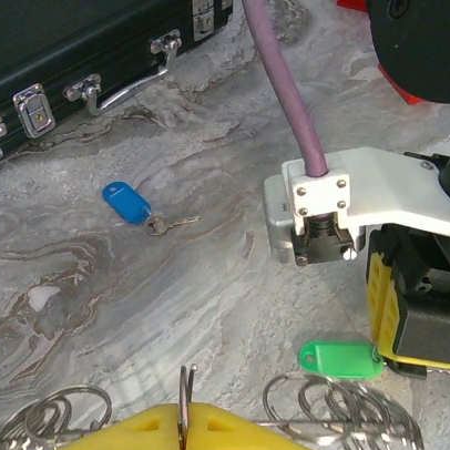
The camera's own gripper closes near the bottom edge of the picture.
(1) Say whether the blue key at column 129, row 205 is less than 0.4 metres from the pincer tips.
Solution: Yes
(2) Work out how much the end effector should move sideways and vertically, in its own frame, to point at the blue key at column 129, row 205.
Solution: 3.8 centimetres left and 2.9 centimetres down
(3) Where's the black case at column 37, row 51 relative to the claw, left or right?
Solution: Left
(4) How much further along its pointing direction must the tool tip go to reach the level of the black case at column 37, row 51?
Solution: Approximately 31.1 centimetres
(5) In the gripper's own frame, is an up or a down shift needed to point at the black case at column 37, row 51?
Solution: Up
